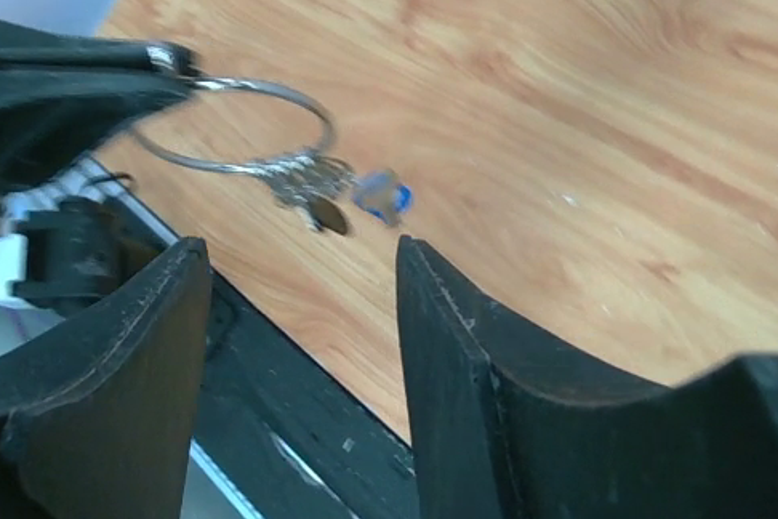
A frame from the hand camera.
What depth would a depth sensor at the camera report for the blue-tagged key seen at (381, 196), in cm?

55.3 centimetres

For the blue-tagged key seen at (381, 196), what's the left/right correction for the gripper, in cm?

6.9 centimetres to the right

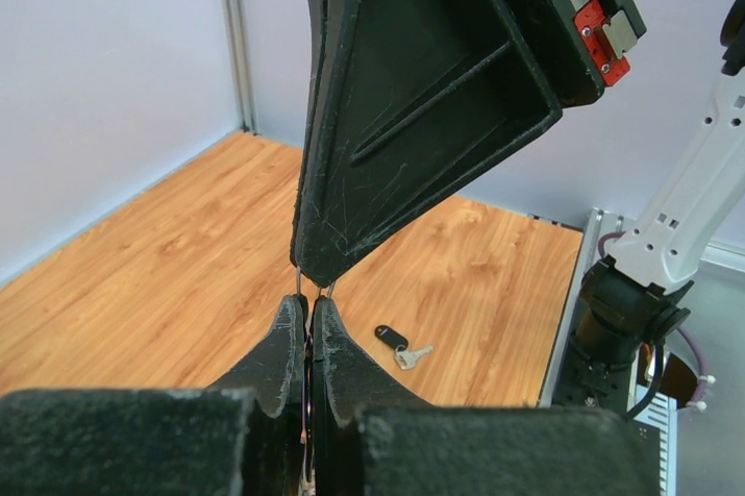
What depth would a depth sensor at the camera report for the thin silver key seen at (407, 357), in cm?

54.6 centimetres

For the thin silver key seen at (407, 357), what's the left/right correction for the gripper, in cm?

11.6 centimetres to the right

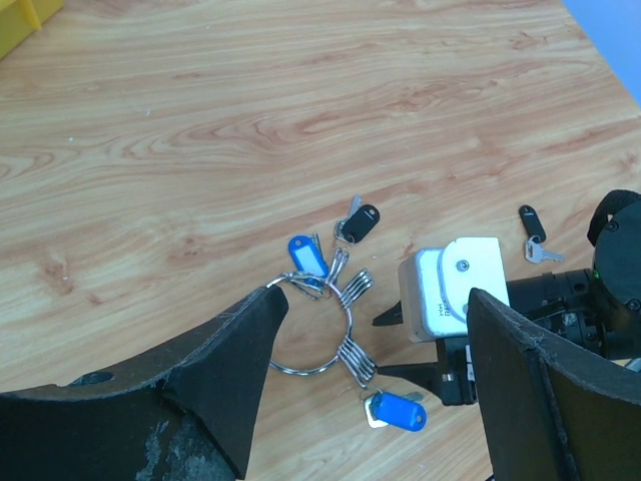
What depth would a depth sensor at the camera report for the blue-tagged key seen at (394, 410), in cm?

34.5 centimetres

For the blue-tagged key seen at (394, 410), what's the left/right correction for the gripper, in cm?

1.7 centimetres to the right

